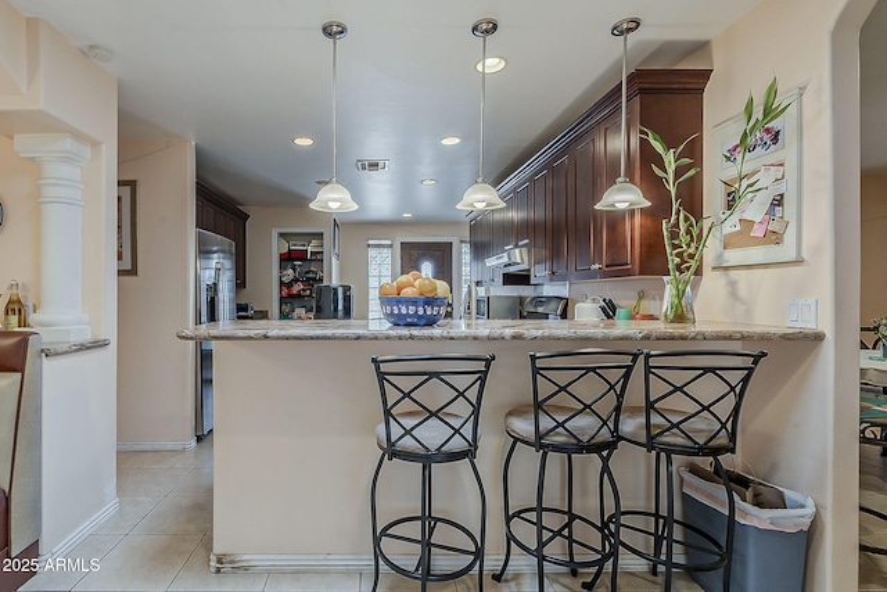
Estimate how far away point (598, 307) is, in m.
2.92
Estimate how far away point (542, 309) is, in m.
3.74
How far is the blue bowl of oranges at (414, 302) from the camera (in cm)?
190.3
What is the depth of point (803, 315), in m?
1.75
